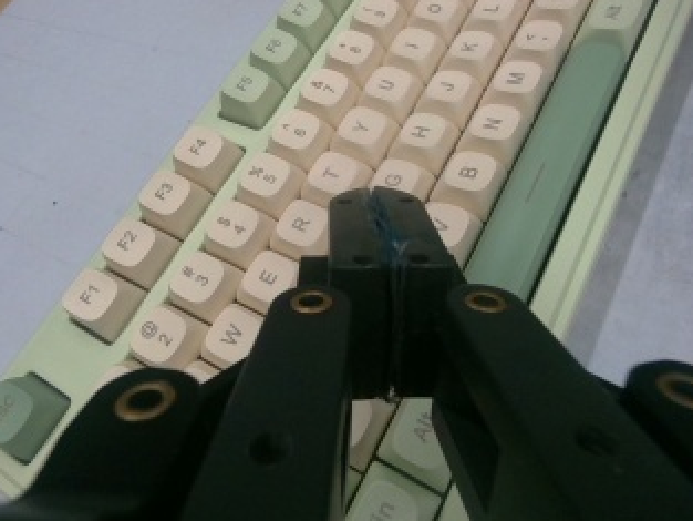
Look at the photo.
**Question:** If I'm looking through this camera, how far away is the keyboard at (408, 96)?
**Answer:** The keyboard at (408, 96) sits about 157 millimetres away.

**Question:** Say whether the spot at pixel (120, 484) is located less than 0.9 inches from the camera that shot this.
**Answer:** No.

